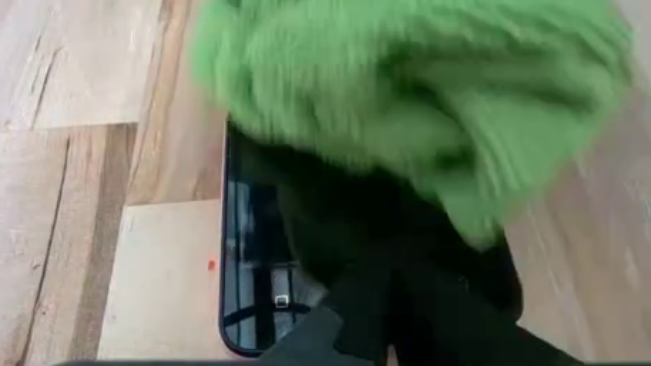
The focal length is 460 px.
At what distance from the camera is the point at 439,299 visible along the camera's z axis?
76mm

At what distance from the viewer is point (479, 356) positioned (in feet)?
0.189

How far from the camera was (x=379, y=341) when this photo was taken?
0.064 meters

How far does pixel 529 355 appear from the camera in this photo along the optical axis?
0.187 ft

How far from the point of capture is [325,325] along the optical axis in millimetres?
67

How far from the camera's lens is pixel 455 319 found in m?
0.068

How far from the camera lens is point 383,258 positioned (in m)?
0.097

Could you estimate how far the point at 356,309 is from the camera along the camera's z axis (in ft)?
0.237

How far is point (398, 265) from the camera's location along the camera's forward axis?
0.304ft

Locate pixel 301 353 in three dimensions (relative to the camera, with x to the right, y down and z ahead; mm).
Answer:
(-3, 22, 59)
